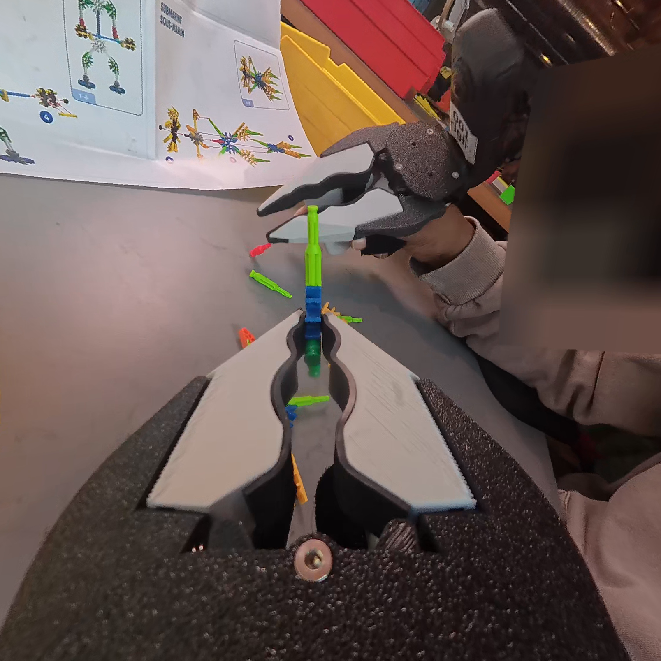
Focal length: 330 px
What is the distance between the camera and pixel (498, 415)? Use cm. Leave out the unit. 37.2
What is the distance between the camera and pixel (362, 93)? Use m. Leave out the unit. 0.578
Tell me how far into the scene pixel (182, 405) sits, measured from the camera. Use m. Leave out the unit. 0.084
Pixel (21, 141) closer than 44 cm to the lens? Yep
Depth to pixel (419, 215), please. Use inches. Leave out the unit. 10.2
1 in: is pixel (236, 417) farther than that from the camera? Yep
